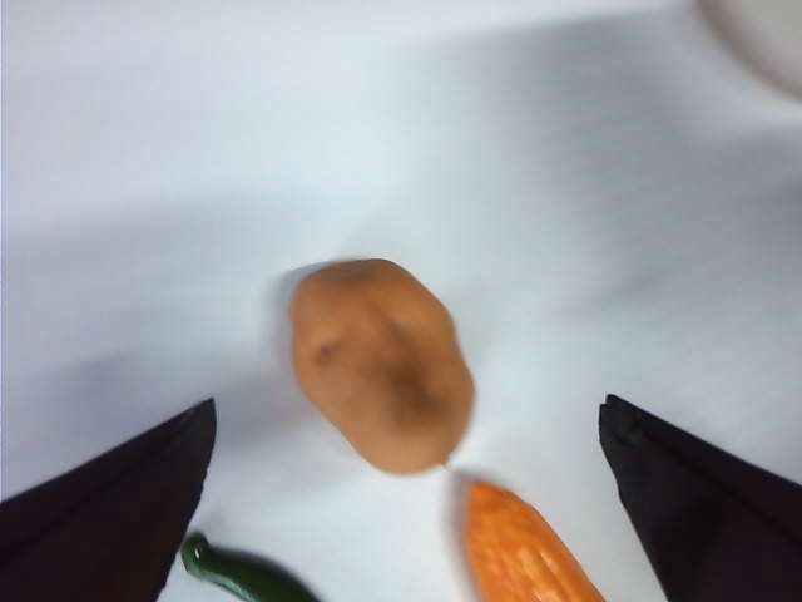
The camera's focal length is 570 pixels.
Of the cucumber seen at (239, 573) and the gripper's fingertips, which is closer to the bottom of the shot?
The cucumber seen at (239, 573) is nearer the bottom of the shot than the gripper's fingertips.

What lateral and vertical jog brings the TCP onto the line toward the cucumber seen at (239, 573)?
Just 68 mm to the left and 109 mm down.

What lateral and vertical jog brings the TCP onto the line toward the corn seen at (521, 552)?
Just 43 mm to the right and 98 mm down.

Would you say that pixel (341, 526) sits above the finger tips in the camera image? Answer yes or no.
No.

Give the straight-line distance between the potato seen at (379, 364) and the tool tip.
Around 82 mm, I'd say.

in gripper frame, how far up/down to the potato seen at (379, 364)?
The gripper's vertical error to the potato seen at (379, 364), expressed in its own frame, is 25 mm down.

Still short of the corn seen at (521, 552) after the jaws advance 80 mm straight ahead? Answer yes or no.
no

